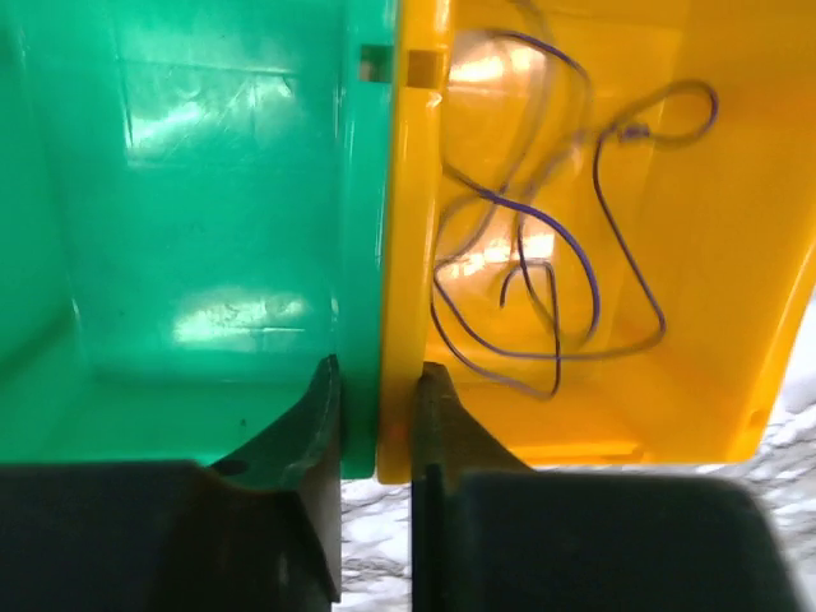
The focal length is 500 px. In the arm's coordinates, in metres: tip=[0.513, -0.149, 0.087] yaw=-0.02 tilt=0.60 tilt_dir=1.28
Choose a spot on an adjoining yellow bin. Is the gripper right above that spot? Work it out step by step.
Adjoining yellow bin: pixel (715, 213)
Going straight down, the gripper lands at: (390, 375)
Error right in the picture ≈ 0.117 m
Error up in the picture ≈ 0.043 m
Picture right, in the arm's axes = (cos(yaw), sin(yaw)) = (cos(-0.02), sin(-0.02)) = (1.000, -0.020)
Picture up, in the arm's axes = (-sin(yaw), cos(yaw)) = (0.020, 1.000)
Move = error right × picture right + error up × picture up = 0.117 × (1.000, -0.020) + 0.043 × (0.020, 1.000) = (0.118, 0.041) m
Goal = tip + move = (0.513, -0.149) + (0.118, 0.041) = (0.631, -0.108) m
Distance to move = √(0.118² + 0.041²) = 0.125 m
Lined up (within 0.02 m)? 0.125 ≥ 0.02, so no
